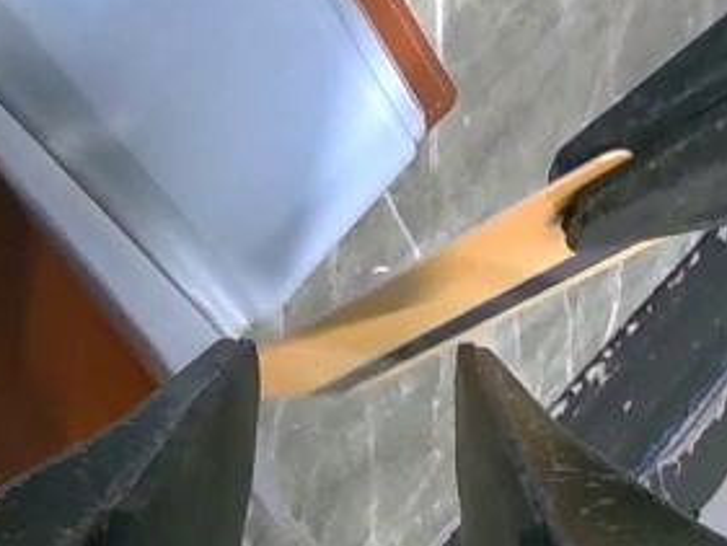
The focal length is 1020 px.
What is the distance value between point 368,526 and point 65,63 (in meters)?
0.159

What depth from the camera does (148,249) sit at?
0.208 metres

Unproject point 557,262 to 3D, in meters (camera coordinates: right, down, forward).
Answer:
(0.029, -0.002, 0.150)

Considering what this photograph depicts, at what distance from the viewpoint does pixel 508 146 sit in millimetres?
283

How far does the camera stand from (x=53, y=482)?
0.092 m

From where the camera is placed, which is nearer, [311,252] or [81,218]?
[81,218]

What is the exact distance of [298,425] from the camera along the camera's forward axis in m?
0.259

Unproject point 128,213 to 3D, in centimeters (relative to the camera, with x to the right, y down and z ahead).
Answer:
(-4.7, -1.2, 20.2)

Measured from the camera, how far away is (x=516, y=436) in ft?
0.342

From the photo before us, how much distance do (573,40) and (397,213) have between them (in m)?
0.078

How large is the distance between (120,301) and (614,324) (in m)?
0.191

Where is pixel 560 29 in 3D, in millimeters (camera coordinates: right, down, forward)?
(56, -69, 284)

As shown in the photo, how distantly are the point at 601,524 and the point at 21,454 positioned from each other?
14.6 centimetres

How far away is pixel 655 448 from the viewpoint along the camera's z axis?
37.6 centimetres

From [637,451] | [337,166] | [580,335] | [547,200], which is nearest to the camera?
[547,200]

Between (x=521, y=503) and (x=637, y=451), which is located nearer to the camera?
(x=521, y=503)

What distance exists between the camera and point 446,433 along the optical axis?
298mm

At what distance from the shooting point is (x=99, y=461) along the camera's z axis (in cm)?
9.7

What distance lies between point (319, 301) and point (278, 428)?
0.109ft

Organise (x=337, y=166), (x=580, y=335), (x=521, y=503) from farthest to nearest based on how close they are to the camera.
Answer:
1. (x=580, y=335)
2. (x=337, y=166)
3. (x=521, y=503)

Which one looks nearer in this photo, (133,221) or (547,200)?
(547,200)

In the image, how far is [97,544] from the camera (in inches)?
3.08

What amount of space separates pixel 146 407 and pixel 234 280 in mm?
110
